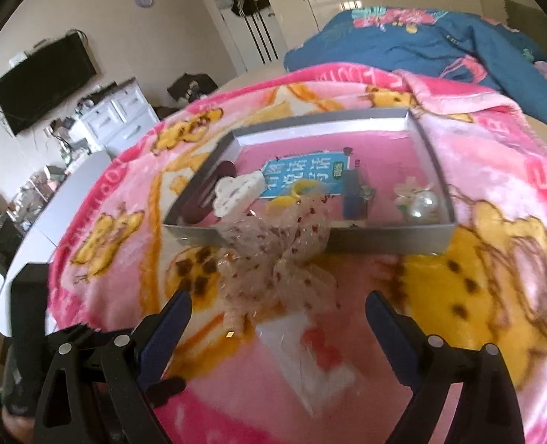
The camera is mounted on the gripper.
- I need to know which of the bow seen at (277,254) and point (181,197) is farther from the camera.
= point (181,197)
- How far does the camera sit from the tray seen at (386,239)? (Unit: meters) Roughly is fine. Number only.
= 0.17
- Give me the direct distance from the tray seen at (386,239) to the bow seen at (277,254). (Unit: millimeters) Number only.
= 87
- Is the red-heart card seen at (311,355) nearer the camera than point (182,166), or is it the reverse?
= red-heart card seen at (311,355)
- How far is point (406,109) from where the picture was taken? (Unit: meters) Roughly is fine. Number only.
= 0.27
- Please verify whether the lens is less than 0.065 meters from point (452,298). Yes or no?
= No.
